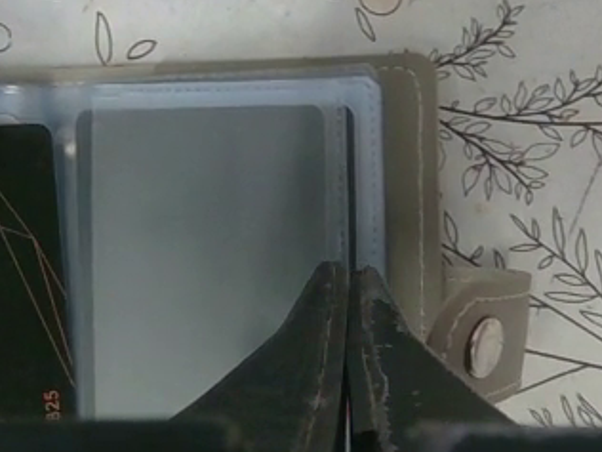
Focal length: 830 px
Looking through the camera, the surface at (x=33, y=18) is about 18.0cm away.
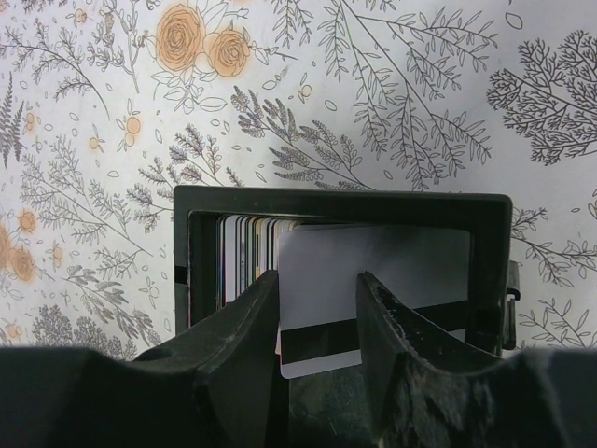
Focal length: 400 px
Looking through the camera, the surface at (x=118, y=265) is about 29.6cm away.
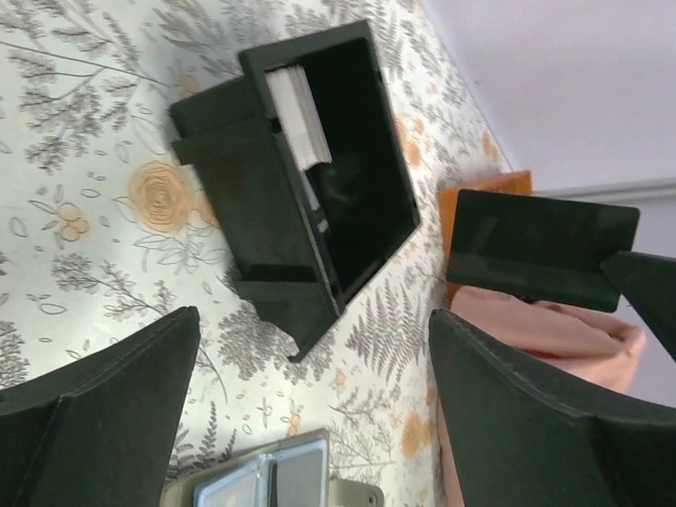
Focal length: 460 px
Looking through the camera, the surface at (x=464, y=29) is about 58.6cm away.
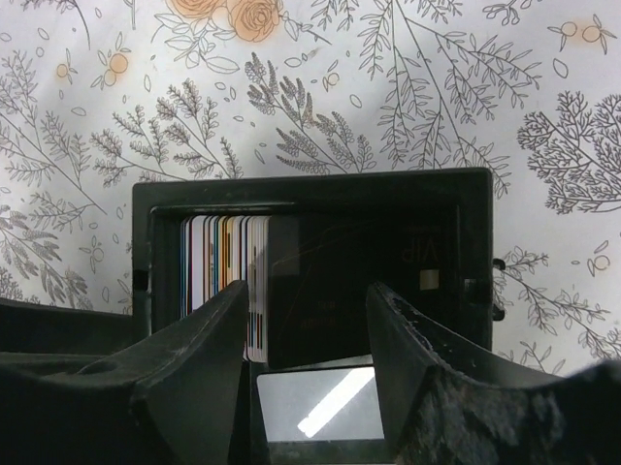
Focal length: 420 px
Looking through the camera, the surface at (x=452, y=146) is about 19.2cm away.
